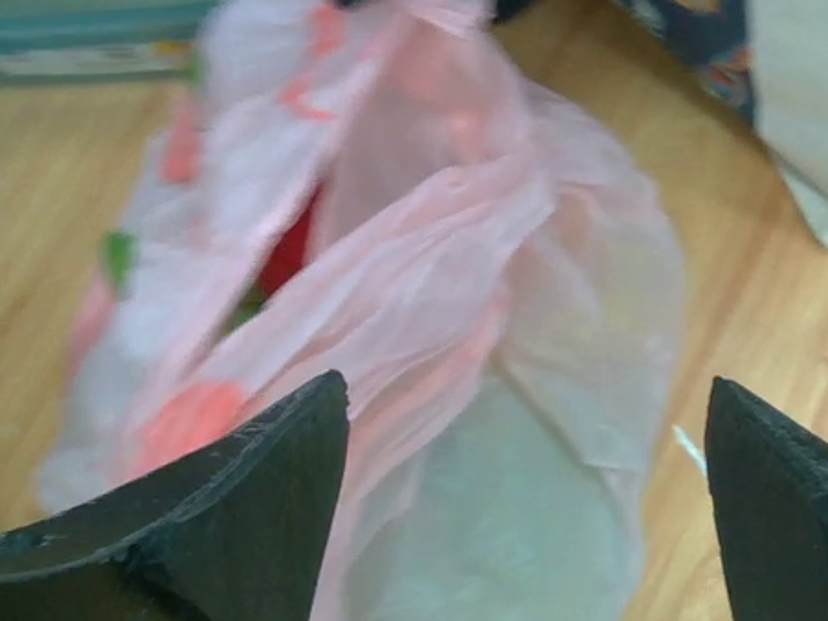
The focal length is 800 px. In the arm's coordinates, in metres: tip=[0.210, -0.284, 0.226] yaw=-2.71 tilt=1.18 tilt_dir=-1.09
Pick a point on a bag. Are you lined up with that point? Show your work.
Bag: at (481, 293)
Where the gripper would land if it went straight down: (565, 460)
Offset right in the picture ≈ -0.018 m
Offset up in the picture ≈ 0.037 m
Picture right, in the arm's axes = (cos(yaw), sin(yaw)) = (cos(-2.71), sin(-2.71)) = (-0.908, -0.418)
Picture up, in the arm's axes = (-sin(yaw), cos(yaw)) = (0.418, -0.908)
Move = offset right * picture right + offset up * picture up = -0.018 * (-0.908, -0.418) + 0.037 * (0.418, -0.908) = (0.032, -0.026) m
New position = tip + move = (0.210, -0.284) + (0.032, -0.026) = (0.242, -0.310) m
Length of the move = sqrt(0.032^2 + (-0.026)^2) = 0.041 m
Lined up (within 0.02 m)? 0.041 >= 0.02, so no
